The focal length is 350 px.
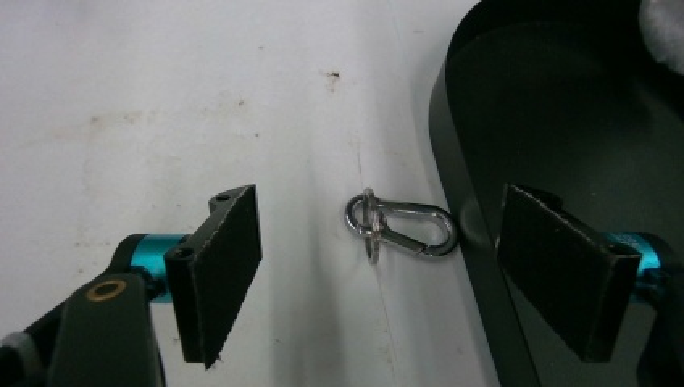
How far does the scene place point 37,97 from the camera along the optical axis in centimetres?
17.3

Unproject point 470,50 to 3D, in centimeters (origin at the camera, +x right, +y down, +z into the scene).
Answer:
(7.0, -7.7, 19.0)

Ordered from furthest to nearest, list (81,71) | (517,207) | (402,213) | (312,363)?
1. (81,71)
2. (402,213)
3. (312,363)
4. (517,207)

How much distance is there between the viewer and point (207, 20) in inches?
7.71

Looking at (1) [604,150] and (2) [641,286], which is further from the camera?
(1) [604,150]

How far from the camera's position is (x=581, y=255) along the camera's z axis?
0.071 m

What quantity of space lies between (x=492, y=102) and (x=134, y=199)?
0.581 feet

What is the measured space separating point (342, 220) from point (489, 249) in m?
0.063

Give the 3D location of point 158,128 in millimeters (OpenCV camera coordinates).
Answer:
(-88, -31, 168)

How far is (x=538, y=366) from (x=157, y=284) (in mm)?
137

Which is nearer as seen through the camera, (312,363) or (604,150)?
(312,363)

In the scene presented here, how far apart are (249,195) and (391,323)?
0.078 meters

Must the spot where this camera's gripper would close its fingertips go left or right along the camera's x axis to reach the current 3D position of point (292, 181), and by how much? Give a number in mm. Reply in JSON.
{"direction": "left", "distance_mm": 31}

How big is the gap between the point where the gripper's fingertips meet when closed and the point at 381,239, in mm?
39

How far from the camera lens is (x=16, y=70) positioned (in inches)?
7.03

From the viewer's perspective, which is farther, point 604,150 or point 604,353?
point 604,150

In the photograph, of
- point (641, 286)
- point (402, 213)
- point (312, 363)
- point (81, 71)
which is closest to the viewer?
point (641, 286)

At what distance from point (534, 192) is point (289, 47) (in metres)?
0.150

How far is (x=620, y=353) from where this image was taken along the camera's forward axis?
12.3 centimetres

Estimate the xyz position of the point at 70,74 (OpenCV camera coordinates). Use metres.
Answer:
(-0.139, -0.061, 0.178)

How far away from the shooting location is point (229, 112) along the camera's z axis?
0.173 meters

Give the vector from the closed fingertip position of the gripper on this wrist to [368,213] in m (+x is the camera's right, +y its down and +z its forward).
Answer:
(0.003, 0.002, 0.041)

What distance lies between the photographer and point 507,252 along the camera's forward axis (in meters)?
0.096

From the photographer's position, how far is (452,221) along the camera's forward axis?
15.1cm

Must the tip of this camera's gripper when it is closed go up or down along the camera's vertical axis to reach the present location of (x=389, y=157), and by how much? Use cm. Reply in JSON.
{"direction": "up", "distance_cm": 2.3}

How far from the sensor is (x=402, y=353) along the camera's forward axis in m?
0.133
